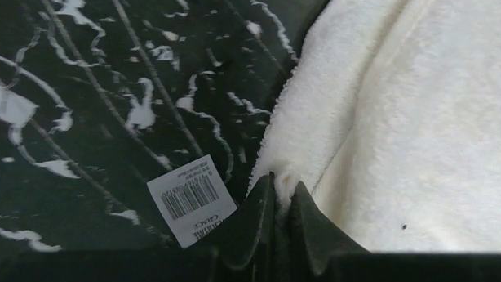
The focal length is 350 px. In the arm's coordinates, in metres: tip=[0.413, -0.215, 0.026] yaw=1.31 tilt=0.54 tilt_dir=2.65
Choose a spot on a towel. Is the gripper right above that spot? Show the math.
Towel: pixel (454, 129)
Going straight down, the gripper lands at: (283, 185)
Error right in the picture ≈ 0.075 m
Error up in the picture ≈ 0.021 m
Picture right, in the arm's axes = (cos(yaw), sin(yaw)) = (cos(1.31), sin(1.31)) = (0.258, 0.966)
Picture up, in the arm's axes = (-sin(yaw), cos(yaw)) = (-0.966, 0.258)
Move = error right · picture right + error up · picture up = 0.075 · (0.258, 0.966) + 0.021 · (-0.966, 0.258) = (-0.001, 0.078) m
New position = tip + move = (0.413, -0.215) + (-0.001, 0.078) = (0.412, -0.137) m
Length of the move = √((-0.001)² + 0.078²) = 0.078 m
Lined up (within 0.02 m)? 0.078 ≥ 0.02, so no
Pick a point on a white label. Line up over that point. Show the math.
White label: pixel (192, 198)
Going straight down, the gripper lands at: (283, 185)
Error right in the picture ≈ -0.039 m
Error up in the picture ≈ -0.007 m
Picture right, in the arm's axes = (cos(yaw), sin(yaw)) = (cos(1.31), sin(1.31)) = (0.258, 0.966)
Picture up, in the arm's axes = (-sin(yaw), cos(yaw)) = (-0.966, 0.258)
Move = error right · picture right + error up · picture up = -0.039 · (0.258, 0.966) + (-0.007) · (-0.966, 0.258) = (-0.003, -0.039) m
New position = tip + move = (0.413, -0.215) + (-0.003, -0.039) = (0.410, -0.254) m
Length of the move = √((-0.003)² + (-0.039)²) = 0.039 m
Lined up already (within 0.02 m)? 0.039 ≥ 0.02, so no
